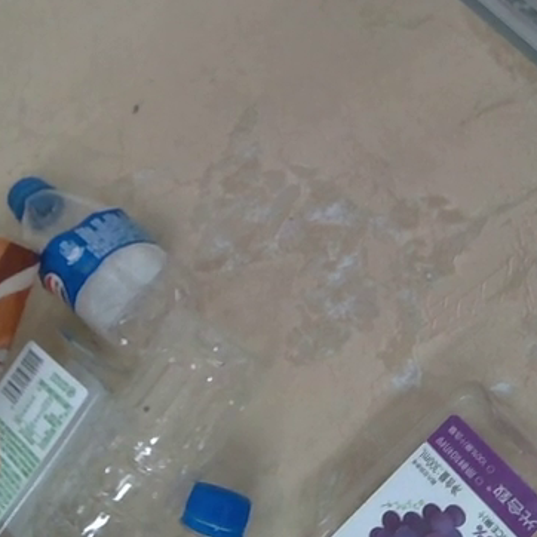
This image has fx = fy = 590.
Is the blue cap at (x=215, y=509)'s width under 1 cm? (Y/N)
N
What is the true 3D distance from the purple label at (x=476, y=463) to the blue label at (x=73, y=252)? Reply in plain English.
The purple label at (x=476, y=463) and the blue label at (x=73, y=252) sit about 23.3 cm from each other.
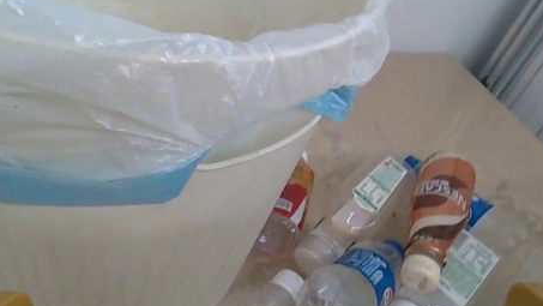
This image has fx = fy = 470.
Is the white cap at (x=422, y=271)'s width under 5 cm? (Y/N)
Y
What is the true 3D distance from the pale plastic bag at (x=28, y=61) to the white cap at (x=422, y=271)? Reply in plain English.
The pale plastic bag at (x=28, y=61) and the white cap at (x=422, y=271) sit about 36.6 cm from each other.
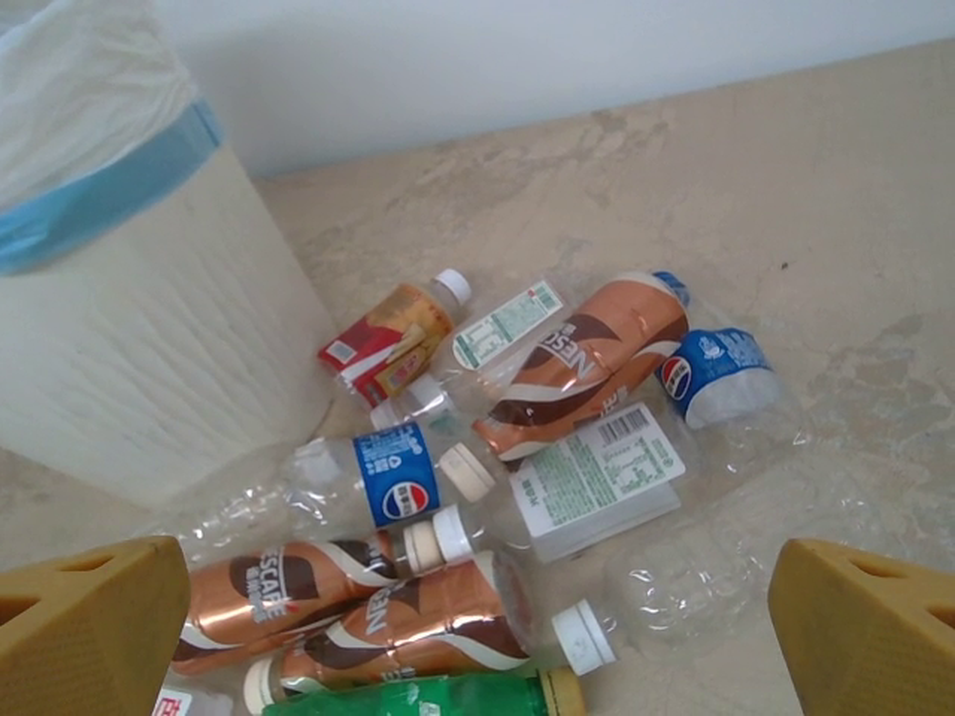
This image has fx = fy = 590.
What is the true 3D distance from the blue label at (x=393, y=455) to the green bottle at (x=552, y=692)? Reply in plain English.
The blue label at (x=393, y=455) and the green bottle at (x=552, y=692) sit about 15.0 cm from each other.
